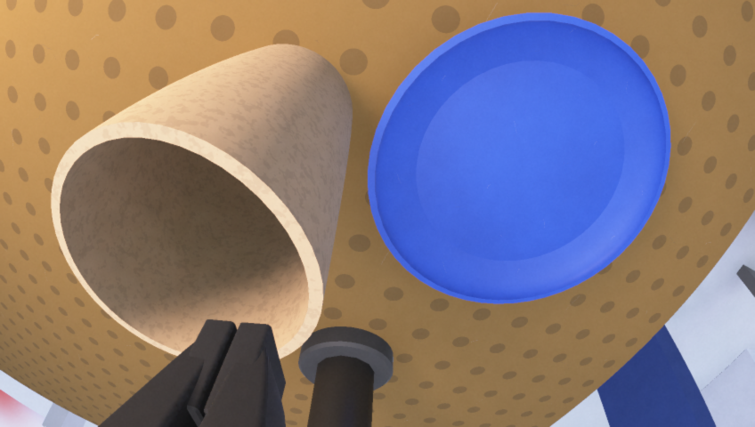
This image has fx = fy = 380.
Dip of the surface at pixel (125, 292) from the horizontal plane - 90°
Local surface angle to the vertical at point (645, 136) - 63°
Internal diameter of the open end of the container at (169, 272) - 8.7 centimeters
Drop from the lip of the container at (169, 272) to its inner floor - 13.9 centimeters
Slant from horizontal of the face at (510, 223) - 0°
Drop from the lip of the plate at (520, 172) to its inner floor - 1.7 centimeters
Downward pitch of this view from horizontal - 57°
